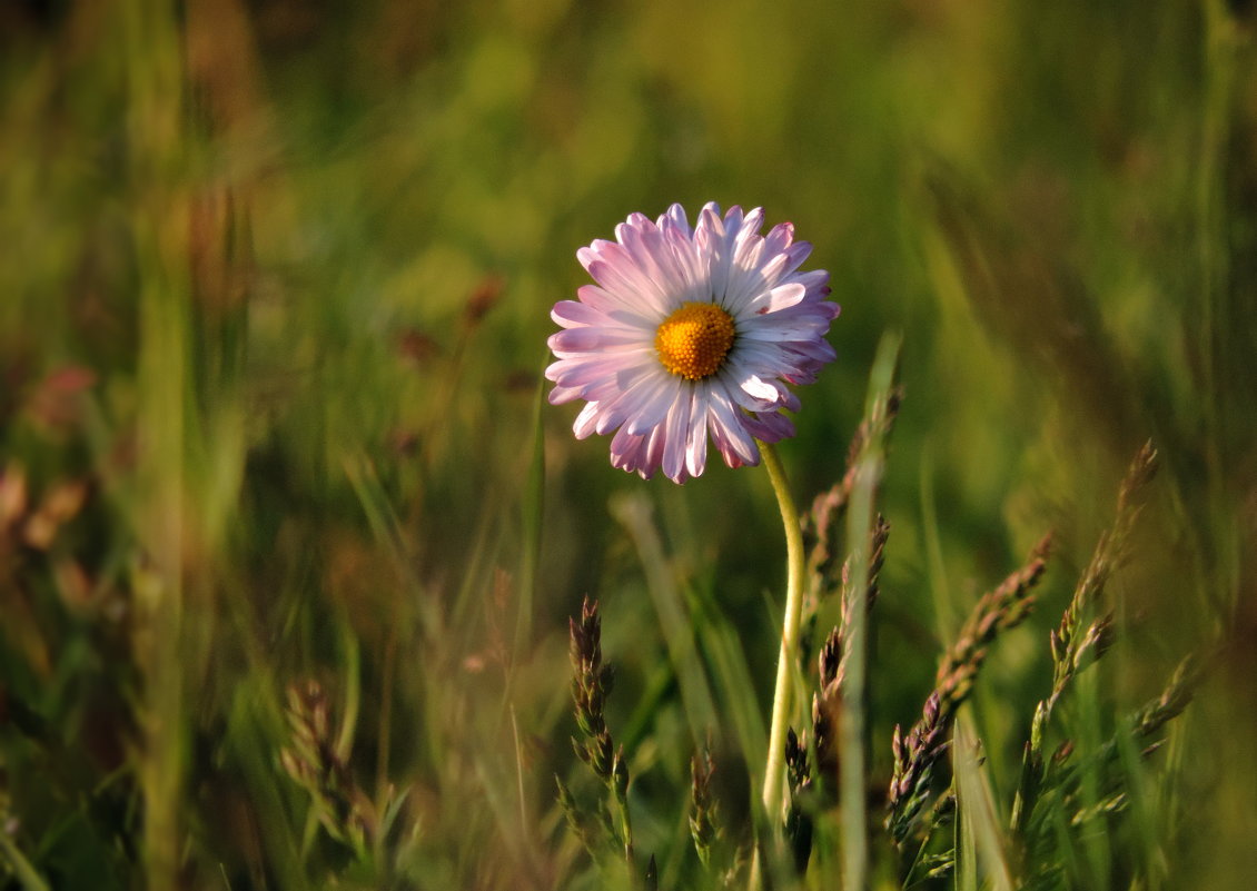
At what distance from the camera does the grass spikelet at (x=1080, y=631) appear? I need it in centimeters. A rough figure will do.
About 14 cm

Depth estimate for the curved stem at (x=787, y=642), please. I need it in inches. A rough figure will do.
About 6 in

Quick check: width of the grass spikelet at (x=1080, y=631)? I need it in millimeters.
About 4 mm

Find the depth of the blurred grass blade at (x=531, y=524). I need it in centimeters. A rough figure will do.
About 15 cm

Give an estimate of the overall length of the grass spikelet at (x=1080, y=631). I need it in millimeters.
About 35 mm

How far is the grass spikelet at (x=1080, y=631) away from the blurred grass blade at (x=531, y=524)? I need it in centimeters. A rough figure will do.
About 5 cm

